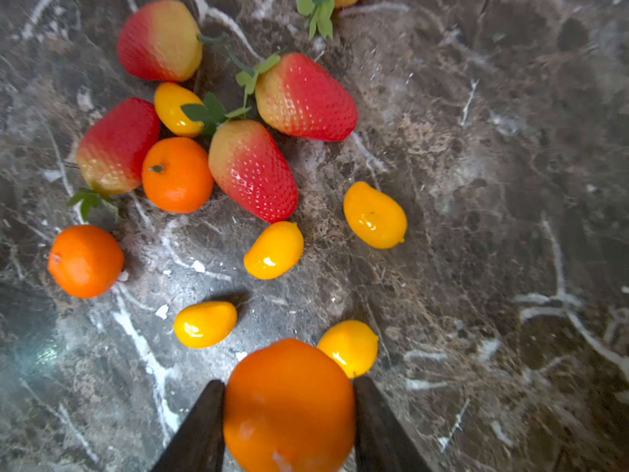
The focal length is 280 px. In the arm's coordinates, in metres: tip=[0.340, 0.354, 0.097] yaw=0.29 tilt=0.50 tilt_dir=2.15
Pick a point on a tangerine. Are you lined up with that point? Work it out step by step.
Tangerine: pixel (86, 255)
Spot straight below the gripper: (287, 393)
Error right in the picture: about -0.131 m
Error up in the picture: about 0.039 m
Picture right, in the arm's axes = (cos(yaw), sin(yaw)) = (cos(0.29), sin(0.29)) = (0.958, 0.286)
Picture up, in the arm's axes = (-sin(yaw), cos(yaw)) = (-0.286, 0.958)
Move = error right * picture right + error up * picture up = -0.131 * (0.958, 0.286) + 0.039 * (-0.286, 0.958) = (-0.137, 0.000) m
New position = tip + move = (0.340, 0.354) + (-0.137, 0.000) = (0.203, 0.354) m
Distance to move = sqrt((-0.137)^2 + 0.000^2) = 0.137 m
Lined up (within 0.02 m)? 0.137 >= 0.02, so no
